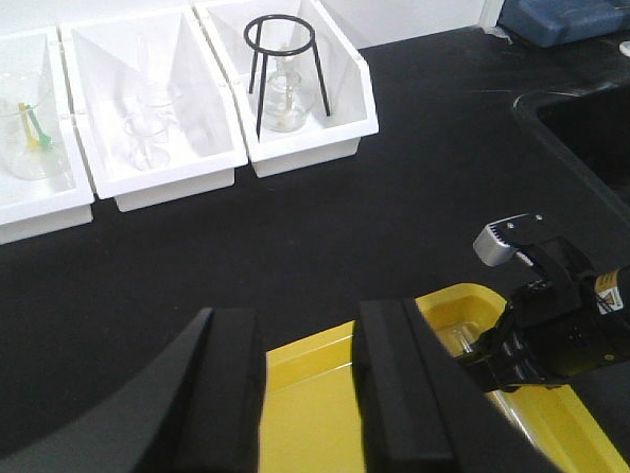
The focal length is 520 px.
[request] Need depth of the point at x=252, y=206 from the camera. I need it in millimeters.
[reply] Approximately 595 millimeters.
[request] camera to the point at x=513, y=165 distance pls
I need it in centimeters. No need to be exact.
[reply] About 65 centimeters from the camera.
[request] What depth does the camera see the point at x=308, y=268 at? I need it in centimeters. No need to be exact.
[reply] Its depth is about 55 centimeters.
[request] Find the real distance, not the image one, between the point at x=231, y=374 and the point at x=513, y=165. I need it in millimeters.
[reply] Straight line: 631 millimeters.
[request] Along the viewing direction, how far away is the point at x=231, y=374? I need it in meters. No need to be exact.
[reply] It's 0.09 meters away.
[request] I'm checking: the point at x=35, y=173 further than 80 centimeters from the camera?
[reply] No
